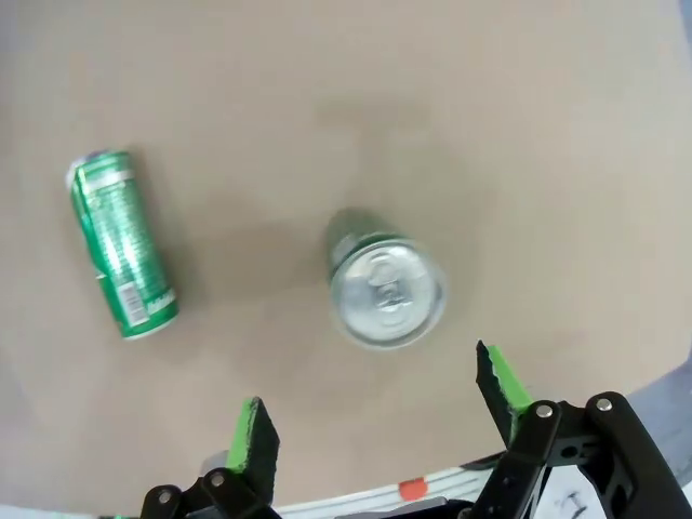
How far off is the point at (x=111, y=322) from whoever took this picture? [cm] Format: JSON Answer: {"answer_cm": 30.0}
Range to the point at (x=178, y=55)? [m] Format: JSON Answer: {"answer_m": 0.243}
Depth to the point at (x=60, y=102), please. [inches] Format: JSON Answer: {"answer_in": 9.3}
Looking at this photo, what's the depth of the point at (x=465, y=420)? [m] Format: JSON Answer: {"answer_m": 0.371}
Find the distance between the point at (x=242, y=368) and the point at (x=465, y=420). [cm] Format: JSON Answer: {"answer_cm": 22.6}
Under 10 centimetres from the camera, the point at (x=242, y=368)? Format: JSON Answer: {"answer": false}
